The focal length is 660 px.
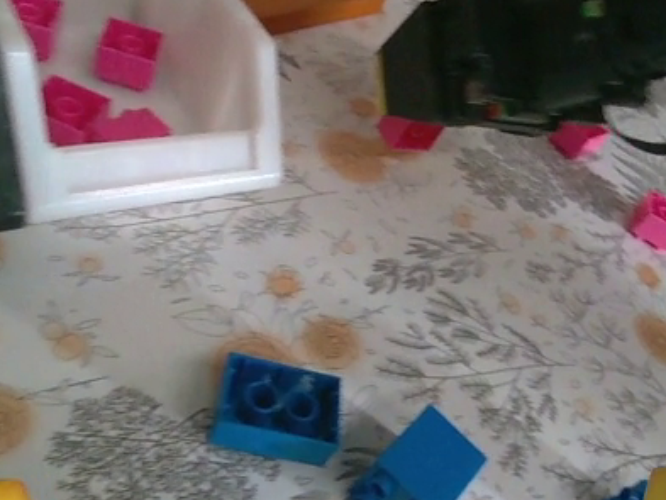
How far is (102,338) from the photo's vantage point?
27.0 centimetres

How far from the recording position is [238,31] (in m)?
0.319

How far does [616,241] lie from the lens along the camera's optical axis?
1.491ft

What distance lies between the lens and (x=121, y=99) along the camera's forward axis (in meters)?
0.365

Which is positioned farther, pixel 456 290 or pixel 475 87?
pixel 456 290

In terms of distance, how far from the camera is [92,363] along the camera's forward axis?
26.2cm

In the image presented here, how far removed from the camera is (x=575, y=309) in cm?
39.1

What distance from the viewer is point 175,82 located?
38.0cm

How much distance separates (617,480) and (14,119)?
0.313 meters

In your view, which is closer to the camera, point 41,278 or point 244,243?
point 41,278

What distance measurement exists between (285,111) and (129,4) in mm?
114

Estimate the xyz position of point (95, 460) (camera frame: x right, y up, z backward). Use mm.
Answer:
(-87, -77, -238)

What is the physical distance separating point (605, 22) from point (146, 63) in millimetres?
229

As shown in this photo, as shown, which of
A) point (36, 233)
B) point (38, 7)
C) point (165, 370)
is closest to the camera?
point (165, 370)

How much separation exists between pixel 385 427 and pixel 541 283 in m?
0.156

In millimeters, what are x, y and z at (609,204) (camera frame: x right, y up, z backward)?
(201, 33, -483)

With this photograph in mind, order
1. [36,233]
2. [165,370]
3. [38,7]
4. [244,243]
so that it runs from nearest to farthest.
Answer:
[165,370] → [36,233] → [244,243] → [38,7]

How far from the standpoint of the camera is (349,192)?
387 millimetres

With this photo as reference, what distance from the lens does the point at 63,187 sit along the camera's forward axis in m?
0.266

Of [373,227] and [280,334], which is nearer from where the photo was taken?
[280,334]

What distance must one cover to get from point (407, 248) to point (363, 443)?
0.417 feet

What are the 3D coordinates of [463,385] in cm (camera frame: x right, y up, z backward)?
(6.4, -6.6, -32.3)

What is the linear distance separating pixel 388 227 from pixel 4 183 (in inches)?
8.00
